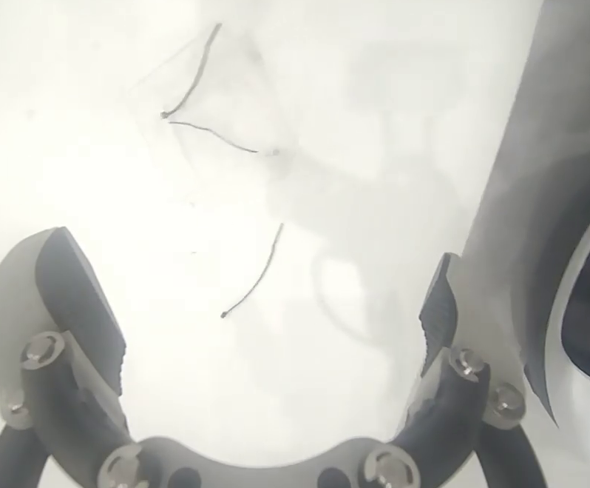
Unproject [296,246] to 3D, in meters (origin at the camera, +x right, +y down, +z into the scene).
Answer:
(0.001, 0.002, 0.271)

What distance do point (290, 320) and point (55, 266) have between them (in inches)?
8.25

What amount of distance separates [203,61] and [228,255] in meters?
0.156

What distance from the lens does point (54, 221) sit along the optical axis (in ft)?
1.118

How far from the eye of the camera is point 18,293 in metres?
0.077

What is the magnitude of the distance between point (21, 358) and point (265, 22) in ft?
0.873

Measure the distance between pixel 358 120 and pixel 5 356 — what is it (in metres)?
0.233

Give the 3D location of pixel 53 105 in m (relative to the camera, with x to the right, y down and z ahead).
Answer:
(-0.238, -0.136, 0.322)

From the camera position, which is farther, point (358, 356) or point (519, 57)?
point (358, 356)

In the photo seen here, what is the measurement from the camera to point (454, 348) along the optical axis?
0.090 m

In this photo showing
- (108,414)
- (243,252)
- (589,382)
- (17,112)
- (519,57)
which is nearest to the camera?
(108,414)

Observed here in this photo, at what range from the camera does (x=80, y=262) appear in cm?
9.5

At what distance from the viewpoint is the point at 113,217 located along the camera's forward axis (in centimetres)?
31.8

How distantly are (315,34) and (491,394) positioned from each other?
24.5 cm

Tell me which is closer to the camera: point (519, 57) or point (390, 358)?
point (519, 57)

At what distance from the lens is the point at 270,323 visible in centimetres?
28.6

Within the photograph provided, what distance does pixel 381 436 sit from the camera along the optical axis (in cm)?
27.2

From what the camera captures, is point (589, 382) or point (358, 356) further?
point (589, 382)

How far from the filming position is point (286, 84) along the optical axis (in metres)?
0.256

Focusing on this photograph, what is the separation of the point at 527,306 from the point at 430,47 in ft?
2.652

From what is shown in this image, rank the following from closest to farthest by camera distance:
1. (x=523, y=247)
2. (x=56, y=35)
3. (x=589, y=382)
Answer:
(x=56, y=35) → (x=589, y=382) → (x=523, y=247)

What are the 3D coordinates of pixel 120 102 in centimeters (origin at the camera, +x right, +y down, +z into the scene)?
(-15.5, -12.6, 29.9)

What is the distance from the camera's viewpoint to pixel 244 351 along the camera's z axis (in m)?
0.297
